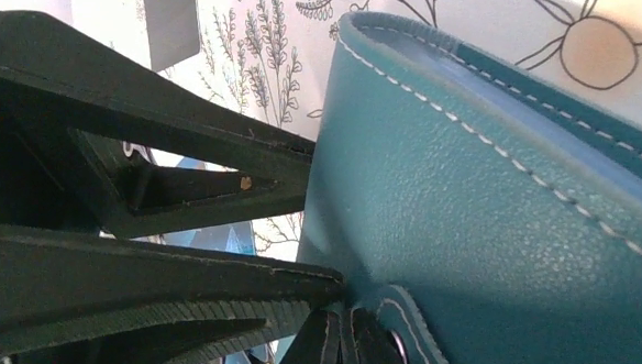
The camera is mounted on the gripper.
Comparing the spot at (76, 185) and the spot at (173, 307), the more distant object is the spot at (76, 185).
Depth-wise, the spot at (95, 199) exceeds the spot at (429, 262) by 5.3 cm.
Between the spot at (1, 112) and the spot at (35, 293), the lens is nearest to the spot at (35, 293).
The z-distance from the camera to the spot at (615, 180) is 5.0 cm.
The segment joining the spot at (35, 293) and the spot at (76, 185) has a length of 5.4 cm.
